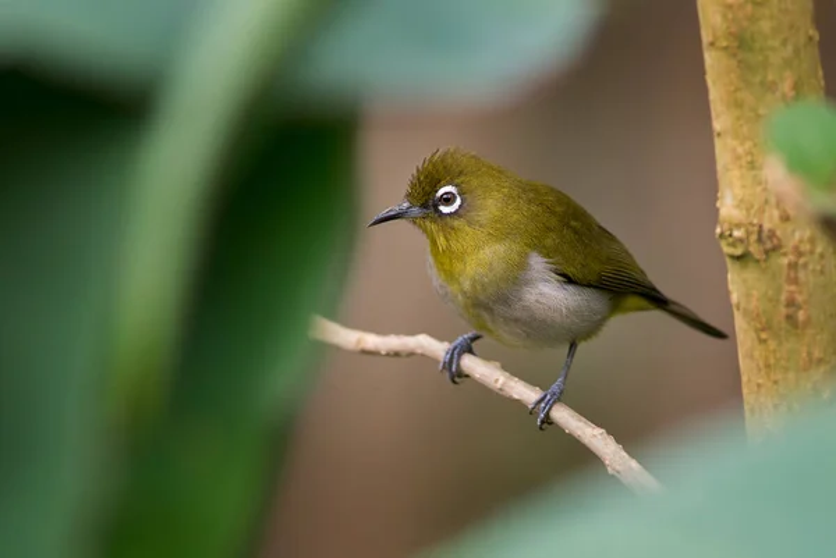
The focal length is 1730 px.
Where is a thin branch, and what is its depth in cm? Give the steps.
Location: (498, 386)
Endpoints: (316, 316), (659, 486)
Span in pixels = √((659 − 316)² + (486 − 316)²) = 383 px
True span ≈ 10.1 cm
Depth = focal length × true span ÷ span in pixels = 1730 × 10.1 ÷ 383 = 45.6 cm
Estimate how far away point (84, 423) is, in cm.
25.6
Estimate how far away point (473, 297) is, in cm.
54.2
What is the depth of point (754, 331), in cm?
35.8
